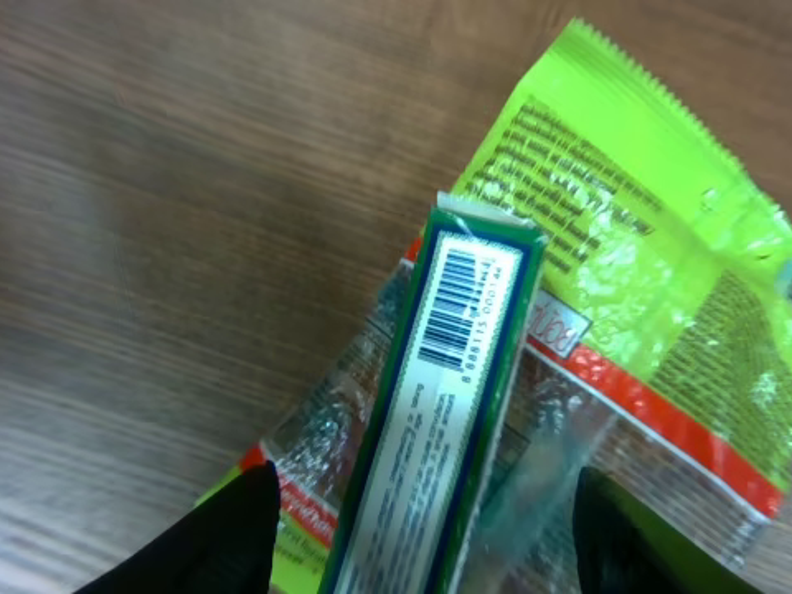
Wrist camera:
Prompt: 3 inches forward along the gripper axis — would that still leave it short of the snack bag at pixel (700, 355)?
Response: No

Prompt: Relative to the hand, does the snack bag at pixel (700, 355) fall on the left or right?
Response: Going by the photo, right.

